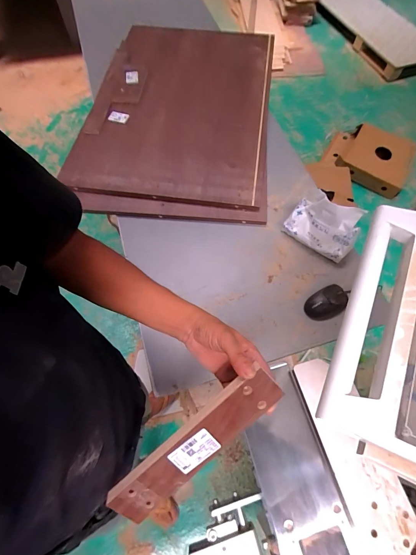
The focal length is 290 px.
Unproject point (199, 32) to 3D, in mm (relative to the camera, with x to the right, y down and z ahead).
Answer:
(-38, -1050, 1227)

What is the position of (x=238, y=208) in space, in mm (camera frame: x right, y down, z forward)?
(86, -193, 800)

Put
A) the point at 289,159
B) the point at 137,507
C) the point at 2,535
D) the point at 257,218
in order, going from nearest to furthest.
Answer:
1. the point at 2,535
2. the point at 137,507
3. the point at 257,218
4. the point at 289,159

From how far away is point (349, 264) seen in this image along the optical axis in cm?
72.6

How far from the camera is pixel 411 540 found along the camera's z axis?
0.48m

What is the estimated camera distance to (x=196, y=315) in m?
0.45

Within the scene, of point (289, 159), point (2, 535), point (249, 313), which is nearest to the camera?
point (2, 535)

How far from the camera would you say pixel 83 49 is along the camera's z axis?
1.29 meters

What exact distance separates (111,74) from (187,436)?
1.19m

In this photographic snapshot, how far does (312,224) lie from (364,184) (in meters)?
1.57

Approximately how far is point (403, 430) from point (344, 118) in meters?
2.67

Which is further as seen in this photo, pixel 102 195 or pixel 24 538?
pixel 102 195

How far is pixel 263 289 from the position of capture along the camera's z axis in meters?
0.71

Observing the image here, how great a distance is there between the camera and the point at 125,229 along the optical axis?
79.9cm

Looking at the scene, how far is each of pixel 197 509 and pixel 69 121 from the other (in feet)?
9.28

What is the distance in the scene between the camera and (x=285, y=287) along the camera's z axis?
71.3cm

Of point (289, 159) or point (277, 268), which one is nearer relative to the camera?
point (277, 268)

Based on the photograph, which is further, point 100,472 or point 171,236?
point 171,236

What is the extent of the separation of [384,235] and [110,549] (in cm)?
156.7

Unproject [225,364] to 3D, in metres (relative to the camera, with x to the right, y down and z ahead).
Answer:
(0.027, 0.136, 0.445)

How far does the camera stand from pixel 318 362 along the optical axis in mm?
607

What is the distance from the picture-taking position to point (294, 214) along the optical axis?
0.74m

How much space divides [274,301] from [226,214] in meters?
0.28
